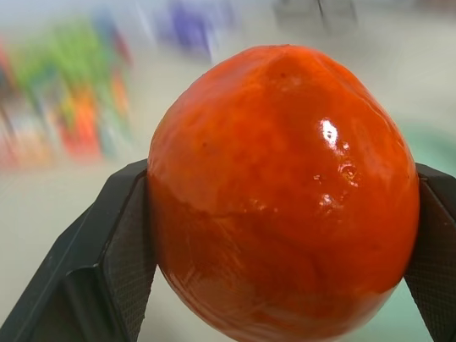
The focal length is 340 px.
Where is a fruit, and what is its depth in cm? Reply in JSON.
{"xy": [284, 195], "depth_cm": 6.0}
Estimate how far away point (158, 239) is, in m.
0.07
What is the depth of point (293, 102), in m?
0.07
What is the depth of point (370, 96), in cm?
7.7
